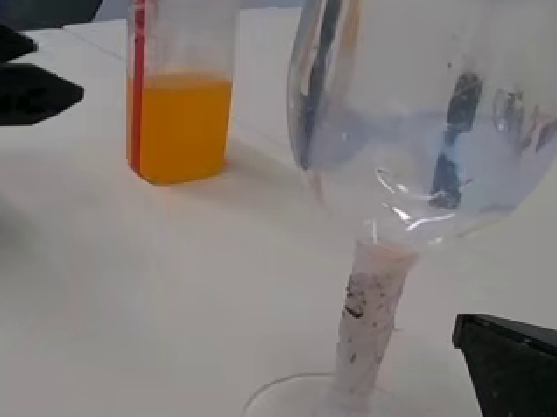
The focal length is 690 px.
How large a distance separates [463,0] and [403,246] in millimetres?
63

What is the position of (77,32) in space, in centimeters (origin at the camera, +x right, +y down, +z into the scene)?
(-21.6, -19.0, 73.7)

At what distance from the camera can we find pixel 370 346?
21.6 centimetres

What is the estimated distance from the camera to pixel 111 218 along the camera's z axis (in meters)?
0.37

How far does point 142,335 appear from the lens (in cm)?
27.7

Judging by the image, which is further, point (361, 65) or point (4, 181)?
point (4, 181)

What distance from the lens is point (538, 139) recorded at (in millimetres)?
177

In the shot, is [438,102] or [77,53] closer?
[438,102]

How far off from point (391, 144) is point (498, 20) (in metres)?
0.03

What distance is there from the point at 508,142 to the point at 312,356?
5.44 inches

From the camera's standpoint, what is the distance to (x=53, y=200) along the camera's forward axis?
1.243 feet

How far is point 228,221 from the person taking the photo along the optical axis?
1.247 feet

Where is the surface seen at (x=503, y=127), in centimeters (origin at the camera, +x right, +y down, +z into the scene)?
(5.0, -1.8, 17.0)

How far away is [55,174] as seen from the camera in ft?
1.35

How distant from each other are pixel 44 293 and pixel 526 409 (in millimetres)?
245

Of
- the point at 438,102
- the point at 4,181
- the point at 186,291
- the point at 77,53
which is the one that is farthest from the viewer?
the point at 77,53

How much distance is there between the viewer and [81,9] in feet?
3.12

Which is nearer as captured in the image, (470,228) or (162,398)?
(470,228)

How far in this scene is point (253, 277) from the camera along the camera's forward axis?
0.33 meters

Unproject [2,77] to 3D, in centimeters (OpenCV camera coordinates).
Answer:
(-13.1, -6.3, 31.8)

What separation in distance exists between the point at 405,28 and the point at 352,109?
2.2cm

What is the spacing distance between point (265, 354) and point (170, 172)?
0.552 feet

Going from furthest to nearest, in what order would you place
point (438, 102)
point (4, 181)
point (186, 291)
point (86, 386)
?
point (4, 181), point (186, 291), point (86, 386), point (438, 102)
